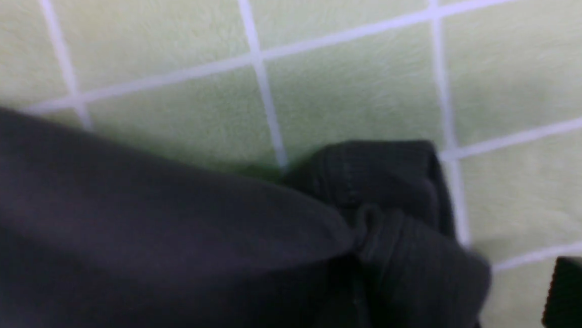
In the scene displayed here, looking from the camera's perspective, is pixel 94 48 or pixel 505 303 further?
pixel 505 303

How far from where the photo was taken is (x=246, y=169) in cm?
12.0

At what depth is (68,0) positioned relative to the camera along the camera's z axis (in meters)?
0.106

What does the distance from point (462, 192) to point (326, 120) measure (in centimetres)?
4.3

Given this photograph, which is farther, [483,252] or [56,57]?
[483,252]

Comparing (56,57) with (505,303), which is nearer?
(56,57)

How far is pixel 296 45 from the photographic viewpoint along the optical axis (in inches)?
4.38

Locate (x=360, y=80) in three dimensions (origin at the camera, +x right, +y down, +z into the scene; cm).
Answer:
(1.7, -2.1, 11.5)

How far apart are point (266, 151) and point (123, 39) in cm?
4.3

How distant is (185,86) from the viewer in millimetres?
112

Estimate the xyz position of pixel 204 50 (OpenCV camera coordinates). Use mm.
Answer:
(-21, -27, 110)

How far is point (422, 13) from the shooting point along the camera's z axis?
0.112 m

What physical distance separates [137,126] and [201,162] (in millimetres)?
18

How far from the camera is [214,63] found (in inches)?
4.38

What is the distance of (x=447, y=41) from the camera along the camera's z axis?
0.114m

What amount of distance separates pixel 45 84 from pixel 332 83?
6.9 centimetres

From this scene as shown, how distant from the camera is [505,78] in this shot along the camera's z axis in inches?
4.67

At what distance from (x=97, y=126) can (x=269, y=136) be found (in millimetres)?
43

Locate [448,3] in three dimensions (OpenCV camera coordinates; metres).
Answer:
(0.038, -0.039, 0.112)

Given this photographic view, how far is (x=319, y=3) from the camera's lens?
0.110 m
